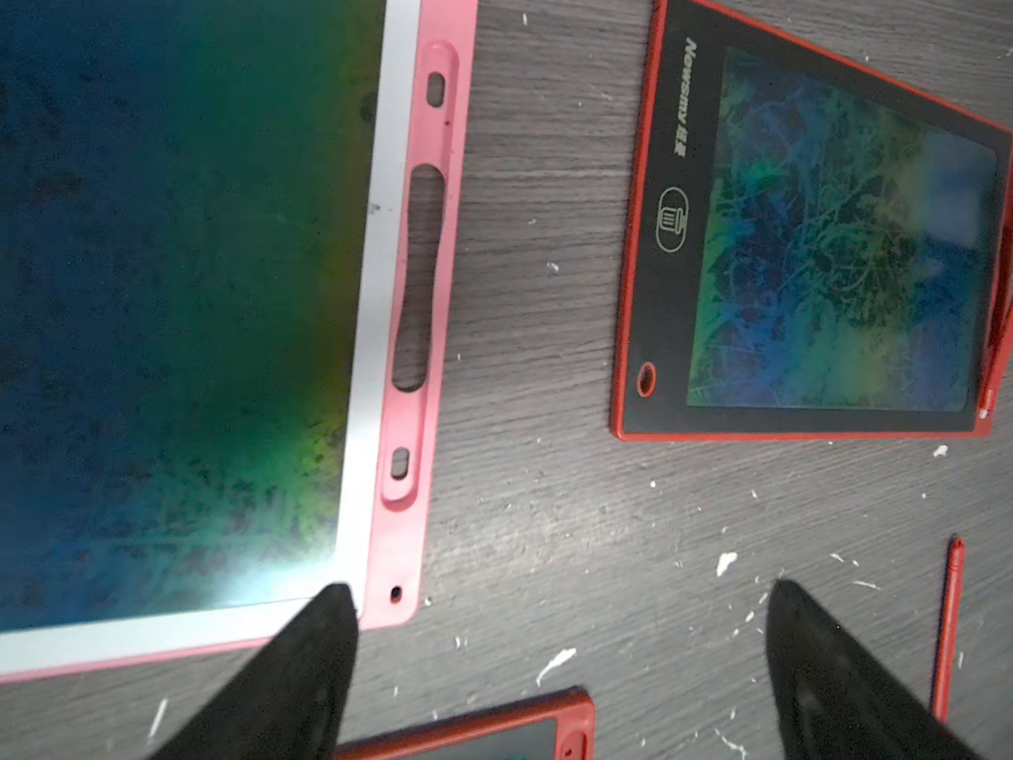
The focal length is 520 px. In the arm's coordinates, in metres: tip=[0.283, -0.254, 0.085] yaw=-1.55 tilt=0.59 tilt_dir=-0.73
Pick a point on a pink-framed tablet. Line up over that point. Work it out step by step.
Pink-framed tablet: at (116, 103)
Spot straight below the gripper: (450, 492)
Gap right in the image ≈ -0.076 m
Gap up in the image ≈ 0.097 m
Image right, in the arm's axes = (cos(yaw), sin(yaw)) = (cos(-1.55), sin(-1.55)) = (0.021, -1.000)
Image up, in the arm's axes = (-sin(yaw), cos(yaw)) = (1.000, 0.021)
Move = gap right × image right + gap up × image up = -0.076 × (0.021, -1.000) + 0.097 × (1.000, 0.021) = (0.095, 0.078) m
New position = tip + move = (0.283, -0.254) + (0.095, 0.078) = (0.378, -0.176) m
Distance to move = √(0.095² + 0.078²) = 0.123 m
Lined up to begin with (within 0.02 m)? 0.123 ≥ 0.02, so no
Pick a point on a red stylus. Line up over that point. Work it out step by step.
Red stylus: at (957, 545)
Spot straight below the gripper: (450, 492)
Gap right in the image ≈ 0.262 m
Gap up in the image ≈ -0.064 m
Image right, in the arm's axes = (cos(yaw), sin(yaw)) = (cos(-1.55), sin(-1.55)) = (0.021, -1.000)
Image up, in the arm's axes = (-sin(yaw), cos(yaw)) = (1.000, 0.021)
Move = gap right × image right + gap up × image up = 0.262 × (0.021, -1.000) + (-0.064) × (1.000, 0.021) = (-0.058, -0.263) m
New position = tip + move = (0.283, -0.254) + (-0.058, -0.263) = (0.225, -0.517) m
Distance to move = √((-0.058)² + (-0.263)²) = 0.269 m
Lined up to begin with (within 0.02 m)? 0.269 ≥ 0.02, so no
